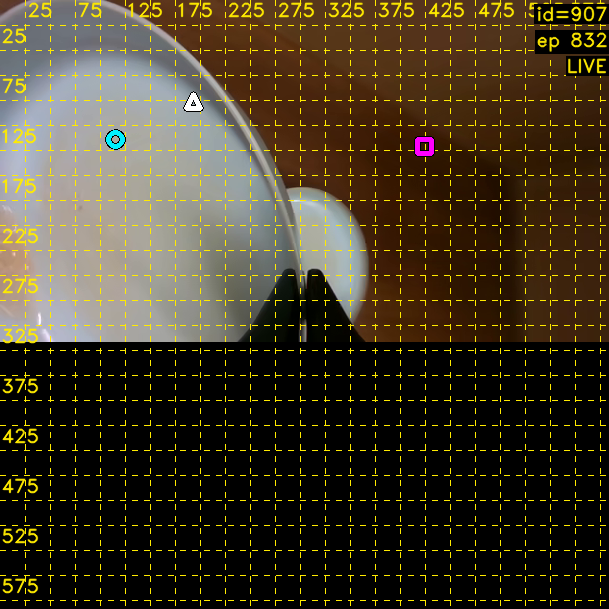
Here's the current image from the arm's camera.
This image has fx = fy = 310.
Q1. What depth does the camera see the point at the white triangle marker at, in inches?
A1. 4.4

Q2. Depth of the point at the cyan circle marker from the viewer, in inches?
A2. 5.2

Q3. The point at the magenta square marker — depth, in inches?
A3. 22.3

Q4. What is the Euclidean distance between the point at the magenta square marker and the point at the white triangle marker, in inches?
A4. 20.7

